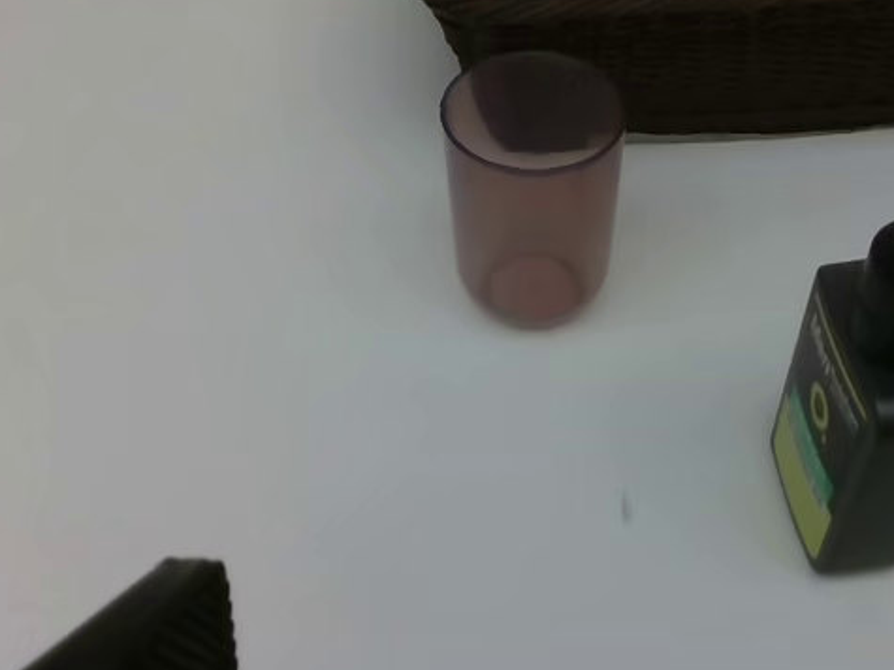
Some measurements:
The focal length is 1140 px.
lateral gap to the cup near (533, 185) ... Left by 1cm
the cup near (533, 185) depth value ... 40cm
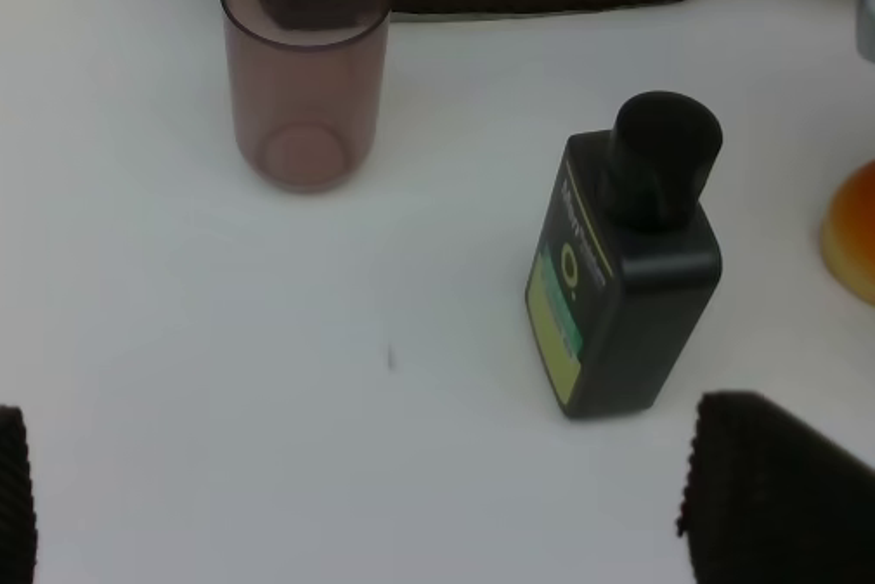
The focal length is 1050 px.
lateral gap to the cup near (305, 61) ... Left by 1cm
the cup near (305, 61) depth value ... 40cm
